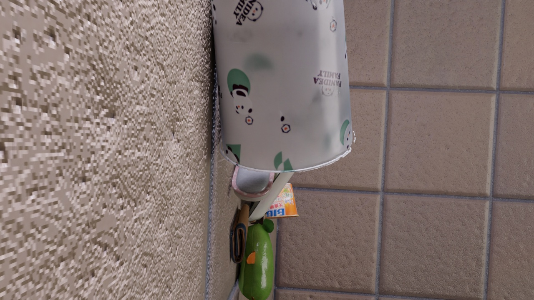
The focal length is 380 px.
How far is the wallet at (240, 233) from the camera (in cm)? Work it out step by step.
Edges: (244, 203), (236, 263)
True size ≈ 13.7 cm
Apparent size = sqrt((244 - 236)^2 + (263 - 203)^2) = 61 px
Distance = focal length * true size / apparent size = 380 * 13.7 / 61 = 85.3 cm
